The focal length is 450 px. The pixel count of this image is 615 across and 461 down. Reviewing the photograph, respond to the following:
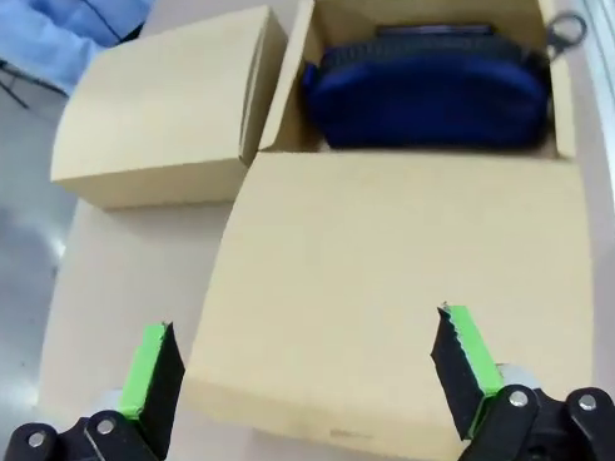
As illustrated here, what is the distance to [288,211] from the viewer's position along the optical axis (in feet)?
1.051

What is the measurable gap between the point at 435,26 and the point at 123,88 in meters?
0.331

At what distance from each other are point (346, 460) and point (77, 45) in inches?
27.50

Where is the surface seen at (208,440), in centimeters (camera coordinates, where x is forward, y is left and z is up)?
(38.3, 8.9, -19.5)

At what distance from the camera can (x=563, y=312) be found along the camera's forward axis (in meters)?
0.221

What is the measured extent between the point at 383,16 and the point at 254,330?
33.0 centimetres

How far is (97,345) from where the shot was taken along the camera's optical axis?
18.10 inches

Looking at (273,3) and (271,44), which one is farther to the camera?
(273,3)

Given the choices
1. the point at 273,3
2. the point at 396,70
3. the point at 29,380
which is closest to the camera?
the point at 396,70

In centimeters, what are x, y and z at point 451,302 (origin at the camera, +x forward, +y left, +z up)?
(24.8, -8.2, -4.1)

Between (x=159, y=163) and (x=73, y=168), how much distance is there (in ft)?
0.397

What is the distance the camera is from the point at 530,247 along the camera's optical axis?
248mm

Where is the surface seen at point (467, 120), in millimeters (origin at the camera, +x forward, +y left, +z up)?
(364, -138, 92)

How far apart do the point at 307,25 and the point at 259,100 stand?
0.298 ft

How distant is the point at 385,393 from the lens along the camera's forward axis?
9.13 inches

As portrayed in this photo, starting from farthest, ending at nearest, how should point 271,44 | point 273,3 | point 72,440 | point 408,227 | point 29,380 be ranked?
point 29,380 → point 273,3 → point 271,44 → point 408,227 → point 72,440

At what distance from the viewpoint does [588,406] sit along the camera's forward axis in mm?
83

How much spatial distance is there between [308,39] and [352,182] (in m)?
0.181

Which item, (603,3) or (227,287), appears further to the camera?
(603,3)

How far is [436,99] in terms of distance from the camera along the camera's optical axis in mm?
357

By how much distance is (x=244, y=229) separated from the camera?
12.71 inches

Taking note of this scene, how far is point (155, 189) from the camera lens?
44.4cm
